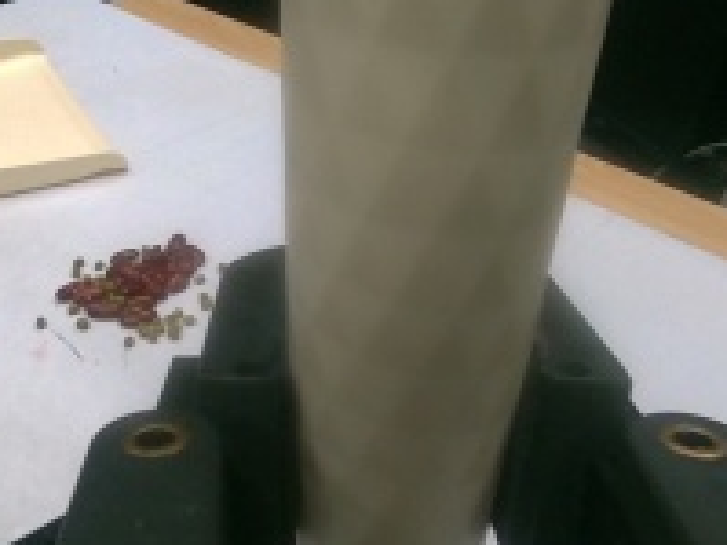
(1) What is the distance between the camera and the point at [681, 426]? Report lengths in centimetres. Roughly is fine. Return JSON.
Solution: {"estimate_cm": 8}
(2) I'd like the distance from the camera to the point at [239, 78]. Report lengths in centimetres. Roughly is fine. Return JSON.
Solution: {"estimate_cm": 58}
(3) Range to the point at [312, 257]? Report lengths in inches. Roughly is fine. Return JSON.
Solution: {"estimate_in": 3}
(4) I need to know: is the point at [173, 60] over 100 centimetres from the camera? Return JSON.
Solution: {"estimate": false}
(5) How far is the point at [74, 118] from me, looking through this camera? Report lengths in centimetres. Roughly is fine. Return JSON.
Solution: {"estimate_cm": 50}
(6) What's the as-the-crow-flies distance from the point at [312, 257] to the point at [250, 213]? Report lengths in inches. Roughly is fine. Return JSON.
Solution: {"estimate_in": 15}
